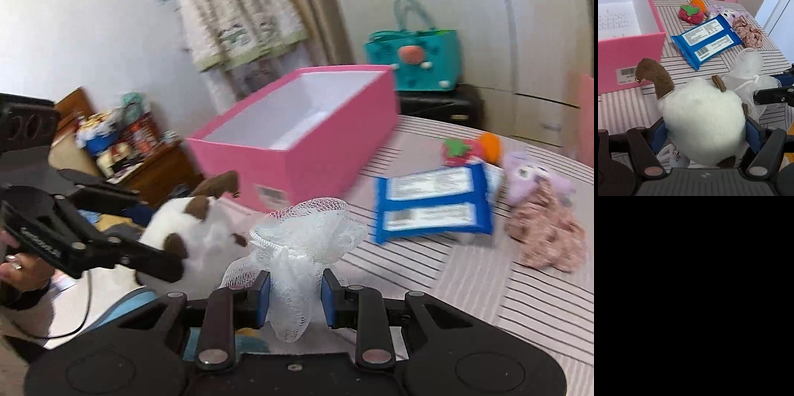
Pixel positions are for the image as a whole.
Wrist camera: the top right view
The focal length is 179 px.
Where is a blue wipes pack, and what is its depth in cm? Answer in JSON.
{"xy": [706, 41], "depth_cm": 35.7}
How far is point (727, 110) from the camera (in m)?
0.13
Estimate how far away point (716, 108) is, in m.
0.13
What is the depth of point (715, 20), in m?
0.38
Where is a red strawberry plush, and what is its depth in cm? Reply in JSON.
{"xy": [691, 13], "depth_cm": 41.7}
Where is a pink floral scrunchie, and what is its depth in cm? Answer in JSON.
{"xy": [749, 34], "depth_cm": 43.4}
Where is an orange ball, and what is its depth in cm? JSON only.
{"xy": [699, 2], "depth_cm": 45.8}
